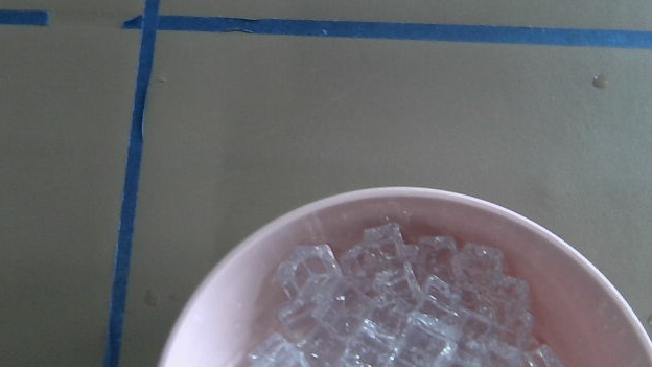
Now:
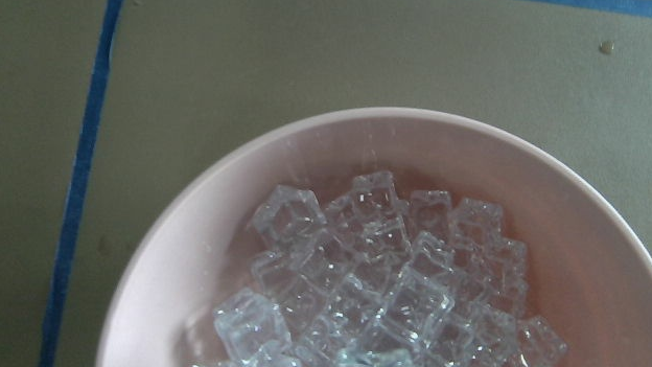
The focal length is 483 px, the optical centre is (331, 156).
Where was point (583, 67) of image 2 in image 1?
[578, 101]
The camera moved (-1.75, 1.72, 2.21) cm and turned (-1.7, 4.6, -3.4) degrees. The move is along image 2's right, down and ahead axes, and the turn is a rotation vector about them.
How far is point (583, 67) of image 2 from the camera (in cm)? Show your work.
Same point in image 1: (578, 101)
Lens distortion: small
Corrected for the turn = (578, 101) rotated by (1.7, -4.6, 3.4) degrees = (535, 102)
Shift in x = 535 - 583 = -48 px
Pixels from centre = 535 - 331 = 204 px
Depth = (focal length × move right - pixels from centre × move ahead) / shift = (483 × (-1.75) - 204 × 2.21) / (-48) = (-845.25 - 450.84) / (-48) = -1296.09 / (-48) = 27.0 cm
